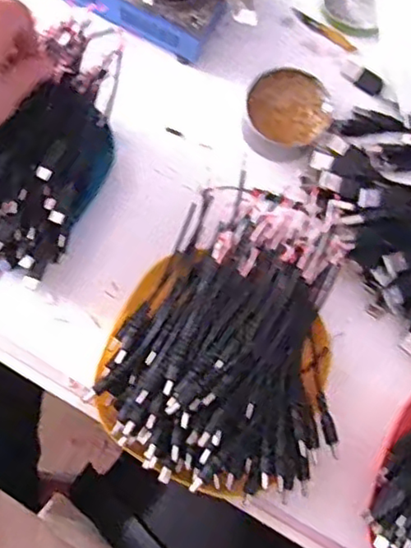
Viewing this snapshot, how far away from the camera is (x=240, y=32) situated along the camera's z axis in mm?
483

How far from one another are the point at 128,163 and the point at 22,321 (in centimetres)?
13.7

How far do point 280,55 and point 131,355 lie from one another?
26.9 centimetres

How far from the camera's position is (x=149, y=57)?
1.546ft

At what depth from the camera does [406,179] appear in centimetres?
46.4

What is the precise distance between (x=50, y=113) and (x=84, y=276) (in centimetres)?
11.4

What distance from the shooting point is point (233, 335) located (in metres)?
0.371

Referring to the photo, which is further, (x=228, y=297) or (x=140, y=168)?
(x=140, y=168)

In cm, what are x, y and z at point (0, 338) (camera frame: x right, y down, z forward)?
(-14.2, 4.5, 42.5)

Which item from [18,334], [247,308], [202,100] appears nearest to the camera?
[247,308]

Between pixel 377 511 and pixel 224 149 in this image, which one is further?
pixel 224 149

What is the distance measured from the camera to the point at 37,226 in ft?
1.257

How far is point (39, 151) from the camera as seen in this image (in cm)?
39.2

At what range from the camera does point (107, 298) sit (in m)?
0.433

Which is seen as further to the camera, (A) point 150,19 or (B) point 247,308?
(A) point 150,19

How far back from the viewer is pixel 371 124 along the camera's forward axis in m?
0.467

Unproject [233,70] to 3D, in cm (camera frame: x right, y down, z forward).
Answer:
(2.2, -16.3, 48.7)

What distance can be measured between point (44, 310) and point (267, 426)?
17.2 cm

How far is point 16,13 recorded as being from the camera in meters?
0.342

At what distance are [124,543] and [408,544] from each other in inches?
8.14

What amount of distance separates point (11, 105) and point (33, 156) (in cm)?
4.7

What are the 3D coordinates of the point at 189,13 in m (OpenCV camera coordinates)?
(-0.012, -0.191, 0.444)

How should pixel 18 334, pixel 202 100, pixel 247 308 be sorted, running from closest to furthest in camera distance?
pixel 247 308 → pixel 18 334 → pixel 202 100
